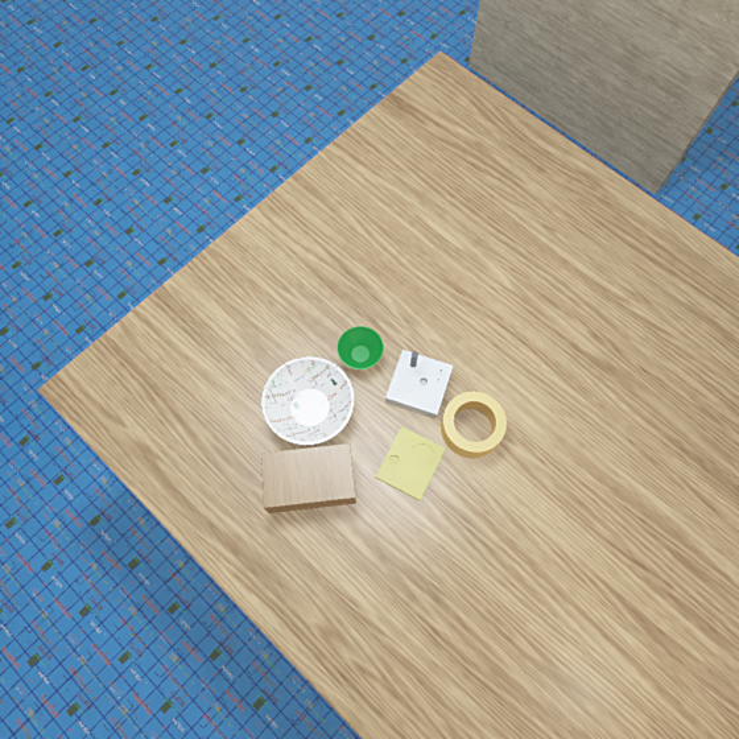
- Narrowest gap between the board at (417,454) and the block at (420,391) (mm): 35
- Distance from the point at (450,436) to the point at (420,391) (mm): 104
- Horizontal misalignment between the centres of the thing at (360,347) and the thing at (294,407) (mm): 142
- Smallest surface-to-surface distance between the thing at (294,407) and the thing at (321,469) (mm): 10
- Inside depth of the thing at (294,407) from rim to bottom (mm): 44
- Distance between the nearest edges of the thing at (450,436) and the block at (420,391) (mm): 11
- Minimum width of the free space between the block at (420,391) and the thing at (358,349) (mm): 32
